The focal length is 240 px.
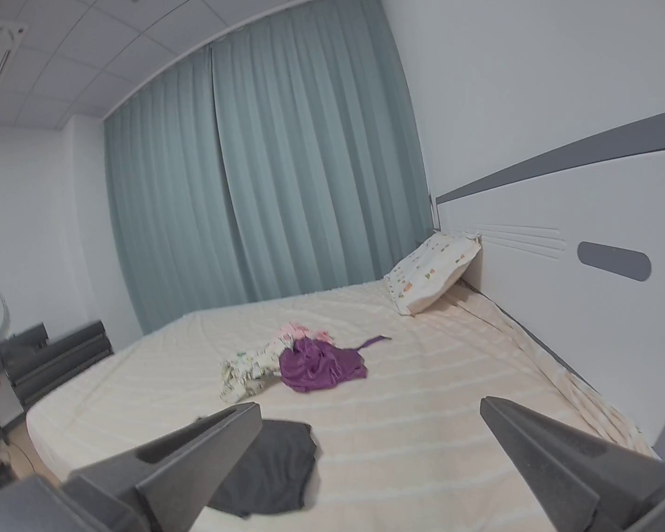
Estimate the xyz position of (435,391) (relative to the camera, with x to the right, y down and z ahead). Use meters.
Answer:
(0.218, 0.271, 0.450)

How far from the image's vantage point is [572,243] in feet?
1.009

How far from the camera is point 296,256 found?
195.3 cm

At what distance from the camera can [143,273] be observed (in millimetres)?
2313

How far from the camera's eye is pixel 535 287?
454 mm

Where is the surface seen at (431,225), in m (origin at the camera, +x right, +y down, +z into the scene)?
(0.739, -0.315, 1.714)

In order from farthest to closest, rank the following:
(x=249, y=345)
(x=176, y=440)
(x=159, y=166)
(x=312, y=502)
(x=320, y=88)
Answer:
(x=159, y=166), (x=320, y=88), (x=249, y=345), (x=312, y=502), (x=176, y=440)

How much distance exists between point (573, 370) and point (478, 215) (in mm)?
606

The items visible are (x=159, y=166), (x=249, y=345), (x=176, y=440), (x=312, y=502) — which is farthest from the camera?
(x=159, y=166)

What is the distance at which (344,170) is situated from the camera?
1.765 meters

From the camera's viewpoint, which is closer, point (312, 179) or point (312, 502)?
point (312, 502)

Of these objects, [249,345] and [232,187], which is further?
[232,187]

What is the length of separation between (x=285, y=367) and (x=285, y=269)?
4.698 ft

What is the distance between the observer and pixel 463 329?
66.0 cm

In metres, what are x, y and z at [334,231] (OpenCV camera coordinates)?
(0.012, -0.261, 1.853)

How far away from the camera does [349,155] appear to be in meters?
1.744

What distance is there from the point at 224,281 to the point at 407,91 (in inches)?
85.06

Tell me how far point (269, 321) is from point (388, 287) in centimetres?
65.6

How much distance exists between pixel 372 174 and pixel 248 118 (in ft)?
3.798

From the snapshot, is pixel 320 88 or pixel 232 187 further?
pixel 232 187

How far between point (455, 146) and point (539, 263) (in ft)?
2.288

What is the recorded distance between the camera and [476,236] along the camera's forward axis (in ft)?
2.552

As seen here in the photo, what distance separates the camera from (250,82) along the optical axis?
5.832 ft
